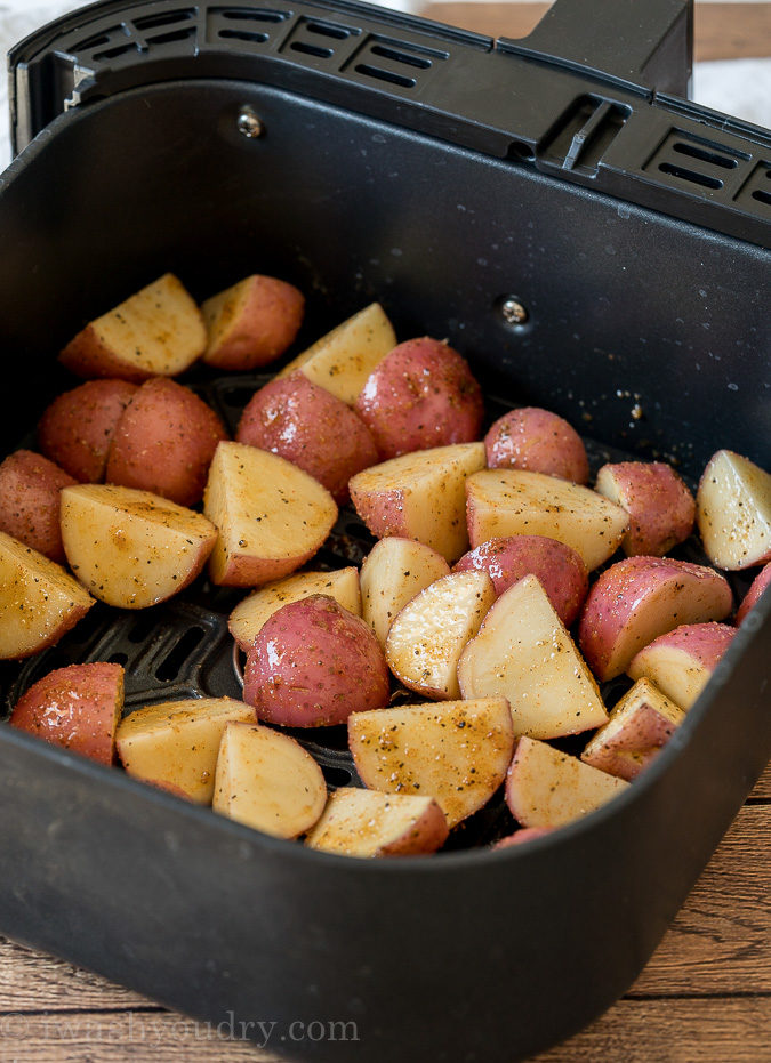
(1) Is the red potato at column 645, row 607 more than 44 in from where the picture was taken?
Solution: Nope
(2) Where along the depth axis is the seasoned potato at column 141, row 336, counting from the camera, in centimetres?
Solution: Estimated at 66.0 cm.
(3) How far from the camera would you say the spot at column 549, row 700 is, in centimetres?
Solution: 55.4 cm from the camera.
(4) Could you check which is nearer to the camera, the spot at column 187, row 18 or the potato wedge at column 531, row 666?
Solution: The potato wedge at column 531, row 666 is in front.
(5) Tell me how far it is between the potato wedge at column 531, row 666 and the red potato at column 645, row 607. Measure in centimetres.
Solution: I get 4.0 cm.
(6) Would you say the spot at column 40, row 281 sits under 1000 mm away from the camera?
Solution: Yep
